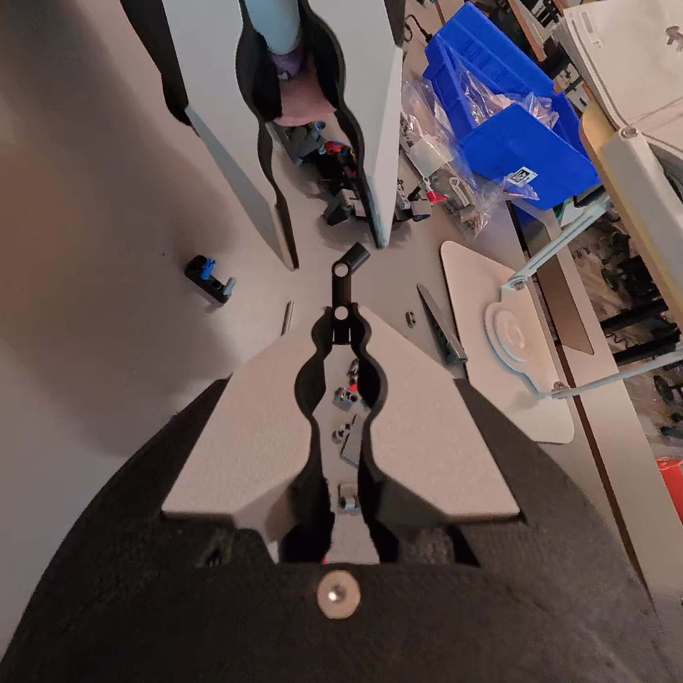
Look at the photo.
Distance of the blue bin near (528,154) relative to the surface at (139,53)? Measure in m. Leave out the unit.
0.494
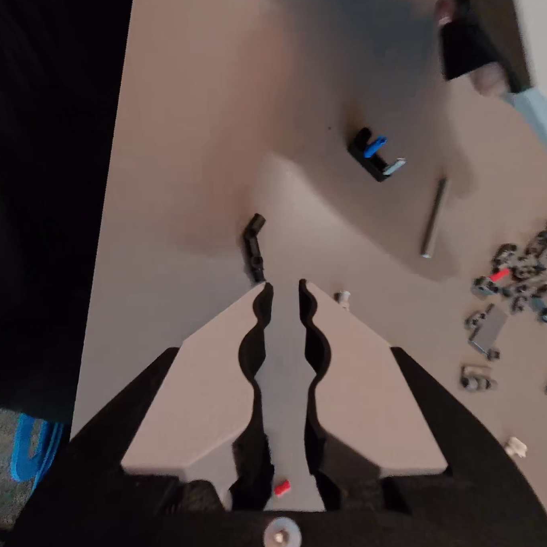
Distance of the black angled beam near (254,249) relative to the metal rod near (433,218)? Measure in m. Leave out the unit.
0.122
